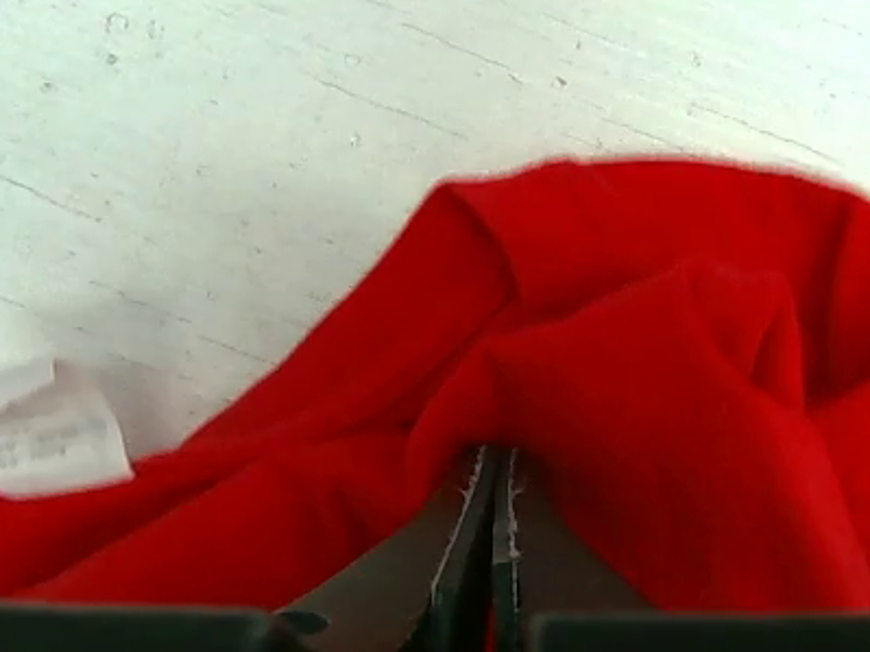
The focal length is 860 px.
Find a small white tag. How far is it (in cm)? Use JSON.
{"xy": [49, 439], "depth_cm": 16.0}
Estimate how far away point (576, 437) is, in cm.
15.5
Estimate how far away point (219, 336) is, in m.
0.169
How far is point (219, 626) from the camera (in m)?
0.034
